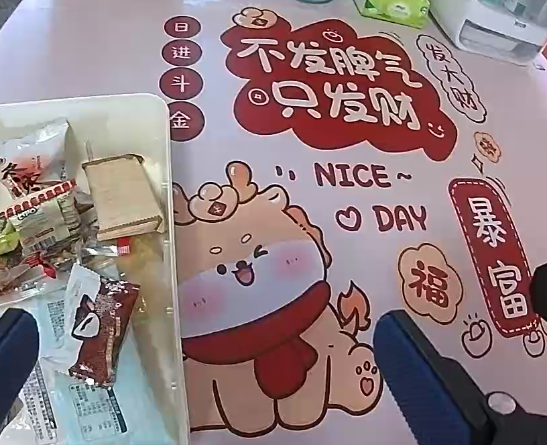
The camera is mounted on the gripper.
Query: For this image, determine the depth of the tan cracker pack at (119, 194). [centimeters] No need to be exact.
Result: 34 cm
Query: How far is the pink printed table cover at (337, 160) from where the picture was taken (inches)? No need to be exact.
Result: 19 in
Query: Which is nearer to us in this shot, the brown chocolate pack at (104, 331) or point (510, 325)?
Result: the brown chocolate pack at (104, 331)
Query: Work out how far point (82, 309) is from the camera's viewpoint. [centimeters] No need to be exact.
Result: 26 cm
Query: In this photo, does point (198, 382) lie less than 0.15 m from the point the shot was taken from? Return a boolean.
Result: false
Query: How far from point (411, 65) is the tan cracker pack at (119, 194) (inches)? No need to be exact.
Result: 20 in
